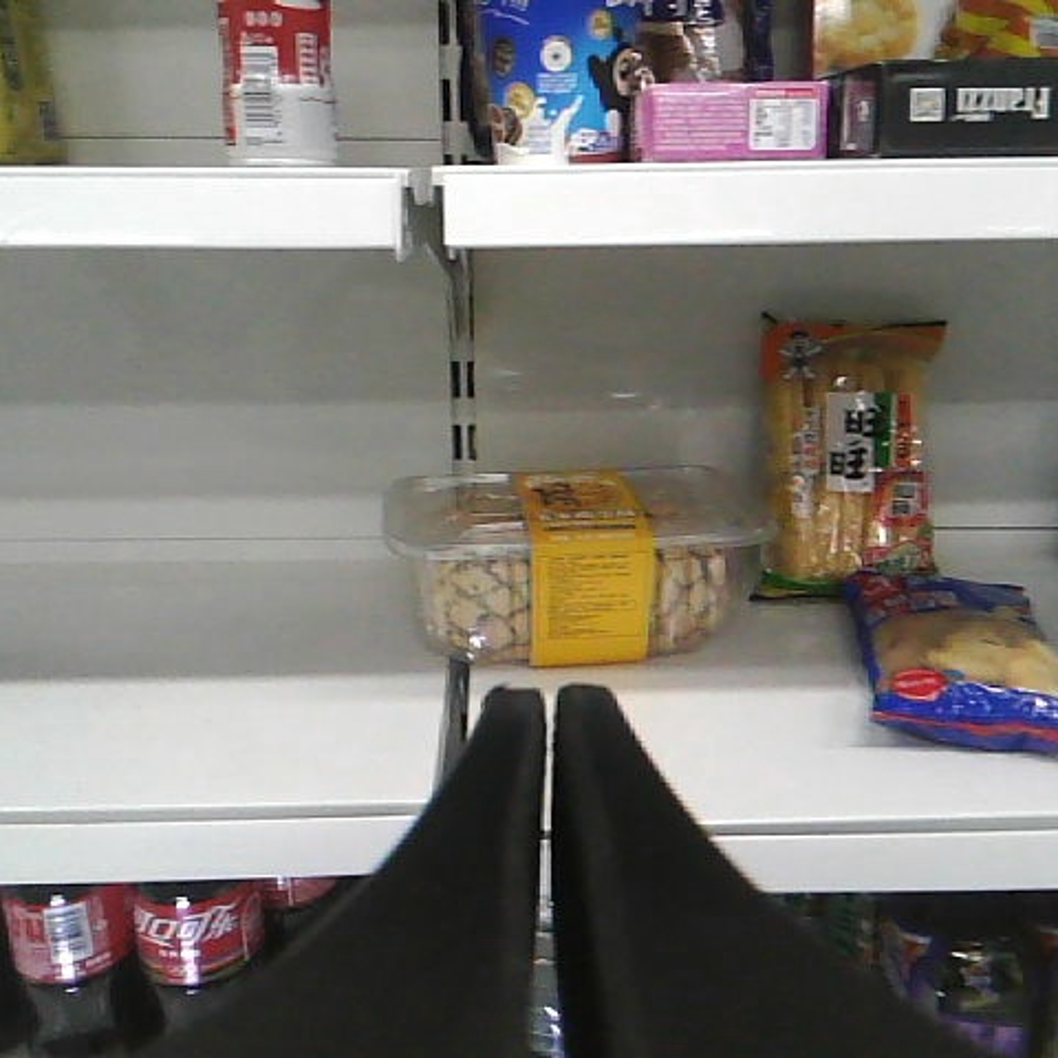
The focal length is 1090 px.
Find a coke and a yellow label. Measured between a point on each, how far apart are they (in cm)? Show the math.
Coke: pixel (69, 931), depth ≈ 67.6 cm
Yellow label: pixel (587, 527), depth ≈ 63.9 cm
Gap in the image plane ≈ 40.2 cm
Depth gap = 67.6 − 63.9 = 3.7 cm
Straight-line distance = √(gap in the image plane² + depth gap²) = √(40.2² + 3.7²) = 40.4 cm
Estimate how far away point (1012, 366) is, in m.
0.816
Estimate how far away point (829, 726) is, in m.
0.601
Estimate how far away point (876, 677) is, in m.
0.610
